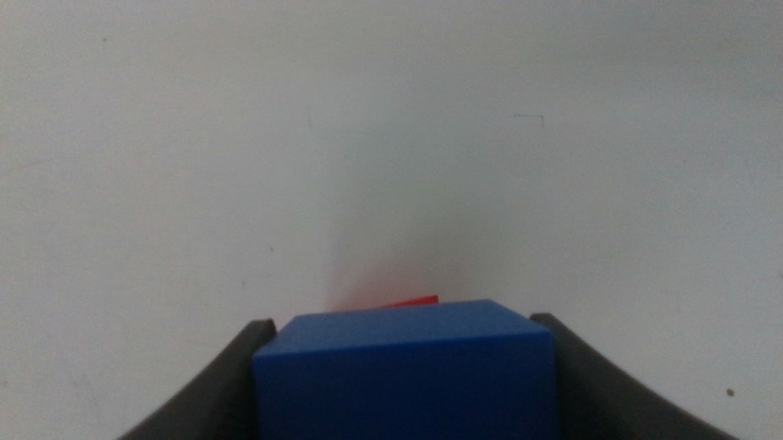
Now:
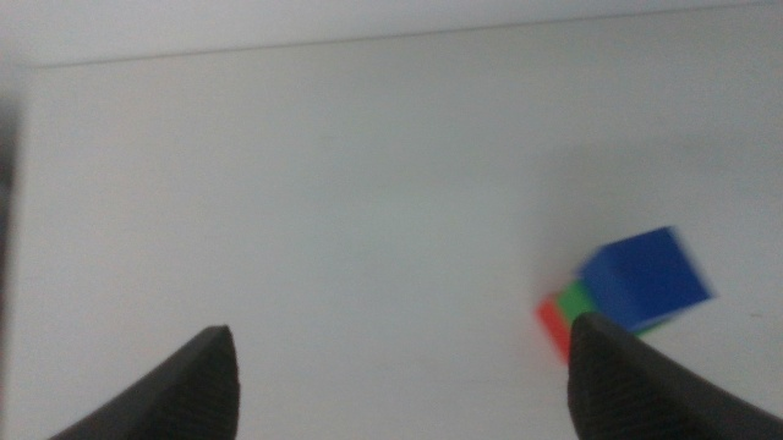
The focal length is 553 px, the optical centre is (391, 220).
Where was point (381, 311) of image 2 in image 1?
[68, 270]
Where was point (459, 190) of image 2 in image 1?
[277, 57]
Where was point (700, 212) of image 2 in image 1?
[719, 174]
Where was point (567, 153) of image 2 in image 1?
[504, 18]
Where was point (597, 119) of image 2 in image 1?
out of view
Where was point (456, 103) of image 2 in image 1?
out of view
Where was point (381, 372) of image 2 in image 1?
[42, 384]
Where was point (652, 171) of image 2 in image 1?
[656, 81]
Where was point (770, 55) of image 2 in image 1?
out of view
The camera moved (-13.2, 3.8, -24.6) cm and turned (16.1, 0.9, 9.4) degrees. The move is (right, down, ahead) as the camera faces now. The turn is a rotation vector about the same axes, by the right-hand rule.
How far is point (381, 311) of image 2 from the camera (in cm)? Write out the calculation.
Same point in image 1: (68, 270)
Lens distortion: small
With the camera's turn undone = (68, 270) rotated by (-16.1, -0.9, -9.4) degrees = (56, 496)
Shift in x = 56 - 381 = -325 px
Pixels from centre = 56 - 391 = -335 px
Depth = (focal length * move right - pixels from centre * move ahead) / shift = (553 * (-13.2) - (-335) * (-24.6)) / (-325) = (-7299.6 - 8241) / (-325) = -15540.6 / (-325) = 47.8 cm
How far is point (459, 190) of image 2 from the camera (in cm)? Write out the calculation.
Same point in image 1: (277, 57)
Lens distortion: small
With the camera's turn undone = (277, 57) rotated by (-16.1, -0.9, -9.4) degrees = (260, 236)
Shift in x = 260 - 459 = -199 px
Pixels from centre = 260 - 391 = -131 px
Depth = (focal length * move right - pixels from centre * move ahead) / shift = (553 * (-13.2) - (-131) * (-24.6)) / (-199) = (-7299.6 - 3222.6) / (-199) = -10522.2 / (-199) = 52.9 cm
